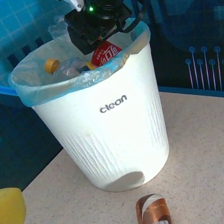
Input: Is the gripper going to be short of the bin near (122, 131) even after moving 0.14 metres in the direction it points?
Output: Yep.
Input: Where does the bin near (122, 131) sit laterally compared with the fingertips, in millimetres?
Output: 40 millimetres left.
